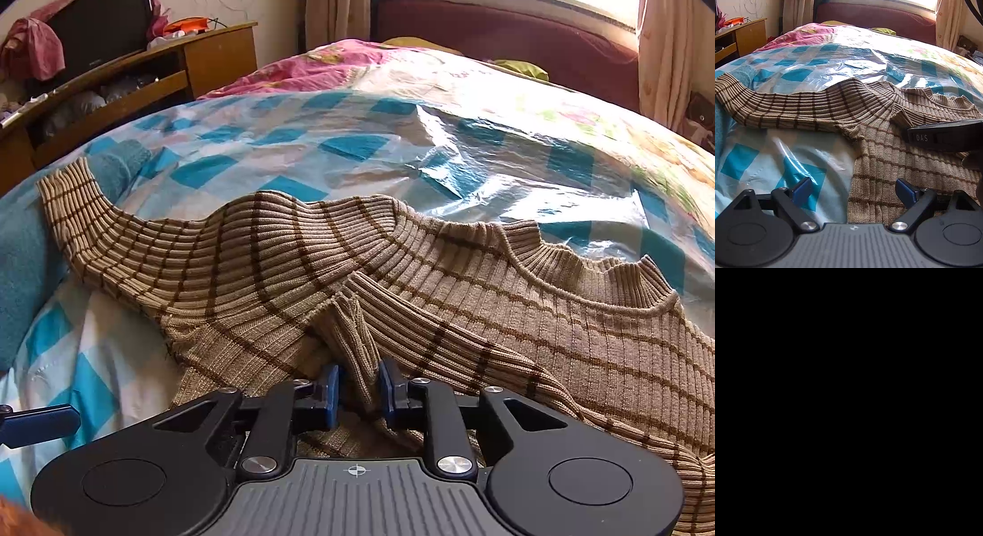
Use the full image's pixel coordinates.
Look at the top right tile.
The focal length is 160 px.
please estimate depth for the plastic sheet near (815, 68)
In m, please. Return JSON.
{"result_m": 0.346}
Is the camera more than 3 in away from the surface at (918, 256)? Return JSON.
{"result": false}
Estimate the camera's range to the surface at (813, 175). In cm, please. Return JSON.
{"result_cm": 17.1}
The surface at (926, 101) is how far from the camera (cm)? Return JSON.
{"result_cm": 30.2}
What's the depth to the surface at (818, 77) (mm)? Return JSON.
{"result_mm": 317}
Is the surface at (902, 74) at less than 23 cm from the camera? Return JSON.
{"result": false}
